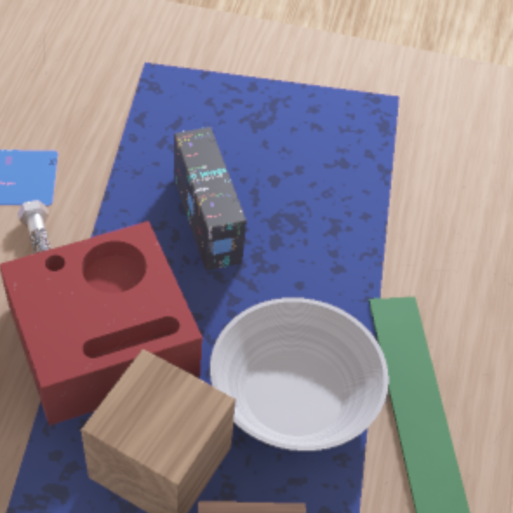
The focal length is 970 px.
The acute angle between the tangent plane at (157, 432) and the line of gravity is 90°.
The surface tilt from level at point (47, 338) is 0°.
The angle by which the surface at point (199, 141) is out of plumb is 90°.
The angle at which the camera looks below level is 52°.
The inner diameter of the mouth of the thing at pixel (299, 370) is 10.2 centimetres.
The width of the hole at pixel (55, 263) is 1.3 centimetres.
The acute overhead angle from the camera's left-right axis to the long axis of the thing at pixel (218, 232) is 73°.
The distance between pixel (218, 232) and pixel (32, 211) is 13.7 centimetres.
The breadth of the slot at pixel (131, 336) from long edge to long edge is 1.4 centimetres.
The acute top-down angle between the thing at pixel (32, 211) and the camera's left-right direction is 72°.
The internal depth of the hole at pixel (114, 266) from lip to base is 1.5 centimetres.
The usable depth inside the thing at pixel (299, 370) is 2.7 centimetres.
